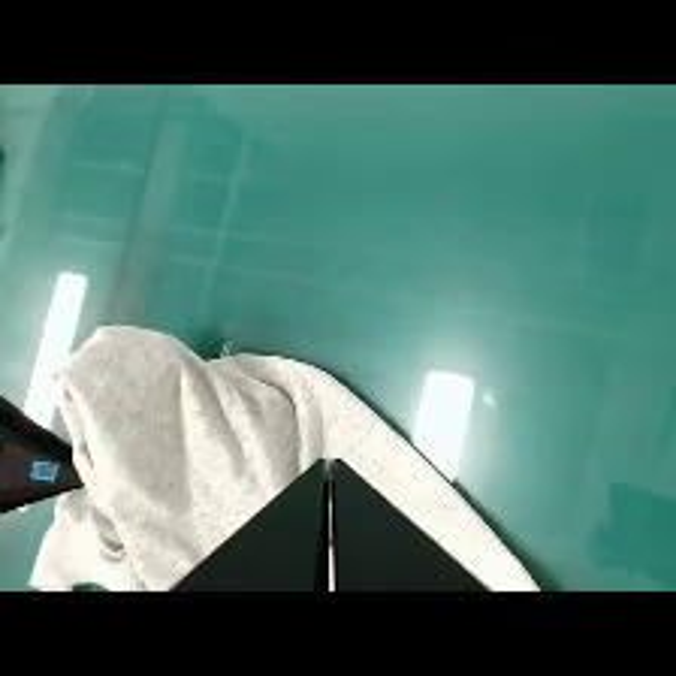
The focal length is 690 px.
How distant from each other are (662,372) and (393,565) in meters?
0.317

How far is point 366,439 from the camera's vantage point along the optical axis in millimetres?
432

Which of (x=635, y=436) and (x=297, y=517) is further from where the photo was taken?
(x=635, y=436)

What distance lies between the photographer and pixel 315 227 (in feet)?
1.618

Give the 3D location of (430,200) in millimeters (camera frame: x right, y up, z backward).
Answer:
(89, 114, -451)

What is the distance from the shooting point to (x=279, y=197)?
0.515 metres

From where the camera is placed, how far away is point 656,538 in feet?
1.185

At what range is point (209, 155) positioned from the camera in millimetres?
547

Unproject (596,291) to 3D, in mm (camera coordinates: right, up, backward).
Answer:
(171, 48, -392)

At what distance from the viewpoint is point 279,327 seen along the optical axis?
491 millimetres

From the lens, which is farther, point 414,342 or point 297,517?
point 414,342

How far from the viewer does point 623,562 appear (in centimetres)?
36.7

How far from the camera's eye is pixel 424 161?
46.0cm

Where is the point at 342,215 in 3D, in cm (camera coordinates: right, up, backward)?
(3.4, 11.2, -48.3)

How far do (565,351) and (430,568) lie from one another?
319 mm

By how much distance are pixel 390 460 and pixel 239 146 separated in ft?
0.919

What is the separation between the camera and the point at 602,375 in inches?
15.10

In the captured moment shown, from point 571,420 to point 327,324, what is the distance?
0.553 ft

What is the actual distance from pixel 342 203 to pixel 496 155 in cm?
10.8

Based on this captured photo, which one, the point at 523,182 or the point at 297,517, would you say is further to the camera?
the point at 523,182
